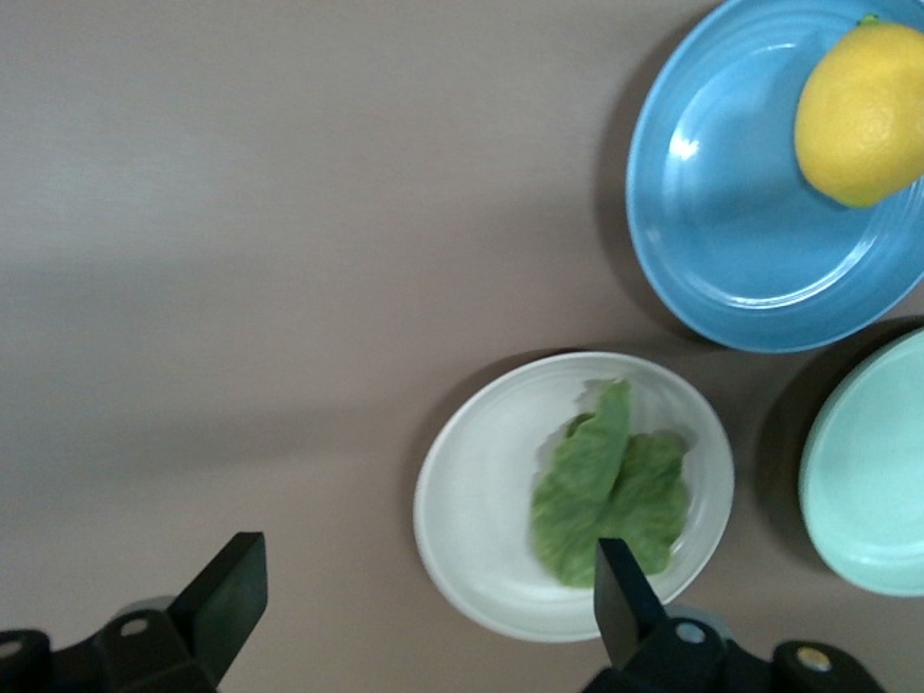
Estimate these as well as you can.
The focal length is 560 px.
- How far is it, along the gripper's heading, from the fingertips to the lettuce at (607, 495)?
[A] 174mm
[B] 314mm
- A
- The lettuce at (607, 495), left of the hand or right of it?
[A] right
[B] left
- A
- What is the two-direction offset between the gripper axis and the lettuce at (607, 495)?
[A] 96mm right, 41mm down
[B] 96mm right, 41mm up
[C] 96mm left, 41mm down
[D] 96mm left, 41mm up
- A
